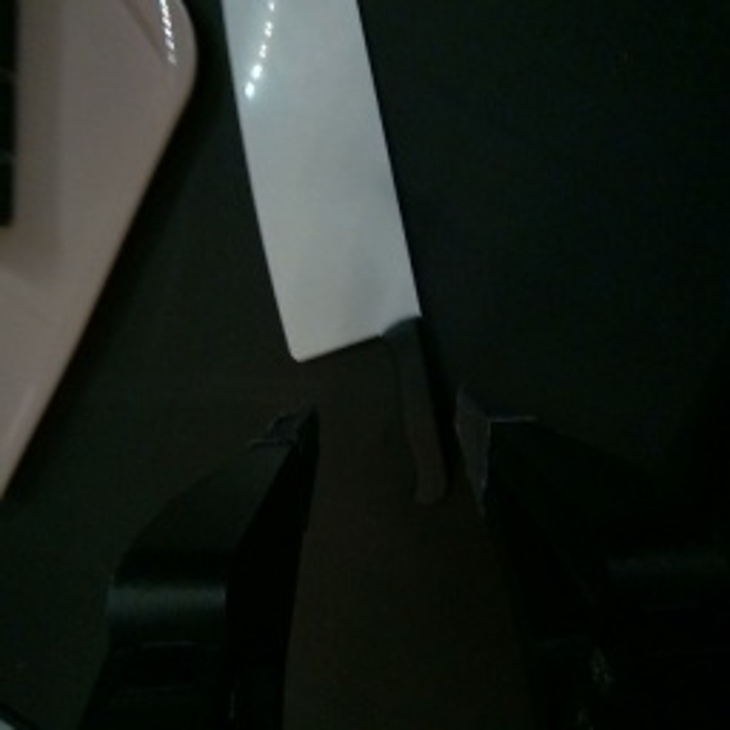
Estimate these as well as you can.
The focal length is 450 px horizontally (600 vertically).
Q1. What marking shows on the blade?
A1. A line of small bright reflected spots shows near the top of the blade.

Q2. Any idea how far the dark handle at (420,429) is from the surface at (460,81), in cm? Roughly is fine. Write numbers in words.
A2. Eight centimetres

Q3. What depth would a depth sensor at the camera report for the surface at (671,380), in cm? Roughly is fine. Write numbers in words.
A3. Fourteen centimetres

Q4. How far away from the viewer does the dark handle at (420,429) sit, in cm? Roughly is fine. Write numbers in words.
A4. Fifteen centimetres

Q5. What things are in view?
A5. A cleaver-like knife, part of a pale rounded-corner object, and black gripper fingers.

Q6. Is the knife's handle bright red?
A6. No, it's dark.

